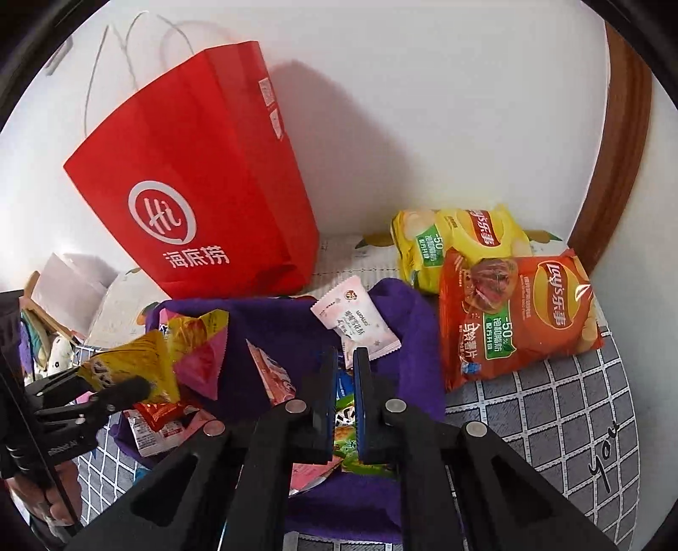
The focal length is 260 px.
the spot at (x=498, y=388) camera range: 19.6 cm
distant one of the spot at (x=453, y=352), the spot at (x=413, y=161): the spot at (x=413, y=161)
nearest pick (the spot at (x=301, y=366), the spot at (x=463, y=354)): the spot at (x=463, y=354)
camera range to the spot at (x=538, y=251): 28.5 cm
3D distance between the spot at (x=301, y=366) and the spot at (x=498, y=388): 19.2 cm
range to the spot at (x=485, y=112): 22.0 cm
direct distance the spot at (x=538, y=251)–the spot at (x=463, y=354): 22.0 cm
